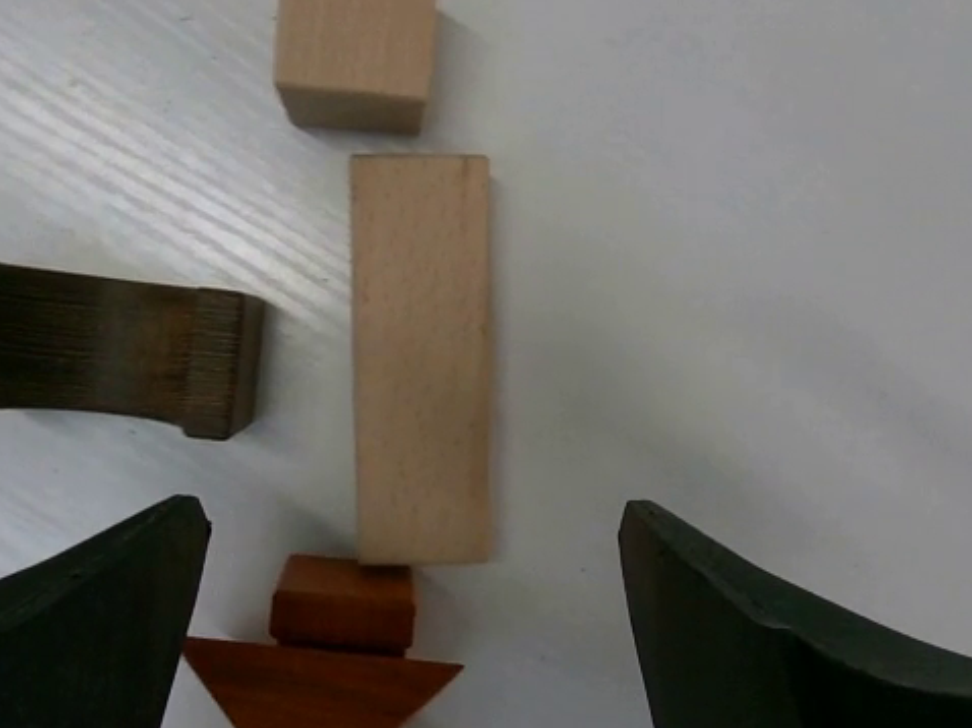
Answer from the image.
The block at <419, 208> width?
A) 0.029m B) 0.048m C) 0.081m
A
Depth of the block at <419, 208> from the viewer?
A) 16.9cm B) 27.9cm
A
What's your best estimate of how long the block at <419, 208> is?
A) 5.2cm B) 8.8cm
B
